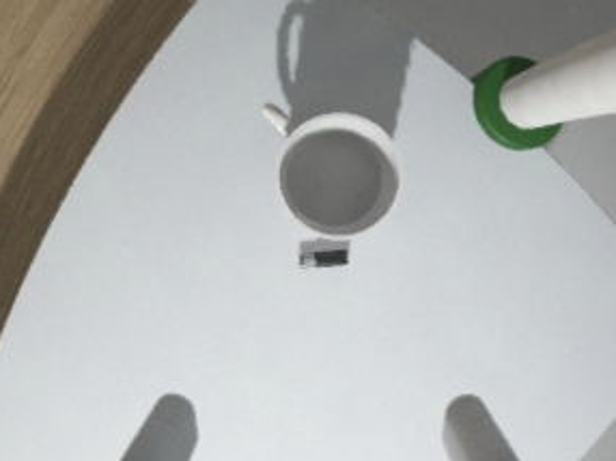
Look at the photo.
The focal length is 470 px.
[request] camera to the spot at x=580, y=285 distance pls
(A) 16.8 inches
(B) 10.6 inches
(C) 6.7 inches
[reply] (A)
[request] Between the spot at x=537, y=278 and the plug located at x=324, y=259, how far is it?
(A) 1.8 inches
(B) 3.9 inches
(C) 8.5 inches
[reply] (C)
[request] Compute the depth of the mug located at x=337, y=173 in camera coordinates.
(A) 16.4 inches
(B) 7.5 inches
[reply] (A)
[request] What's the distance to the plug located at x=324, y=259 from the camera position?
(A) 16.3 inches
(B) 5.6 inches
(C) 3.3 inches
(D) 9.6 inches
[reply] (A)
[request] Judging from the image, how far is the spot at x=580, y=285 from the mug located at x=337, y=173?
(A) 10.8 inches
(B) 5.2 inches
(C) 46.6 inches
(D) 22.4 inches
[reply] (A)
[request] the spot at x=244, y=67 further than 30 inches from cam
(A) Yes
(B) No
[reply] (B)
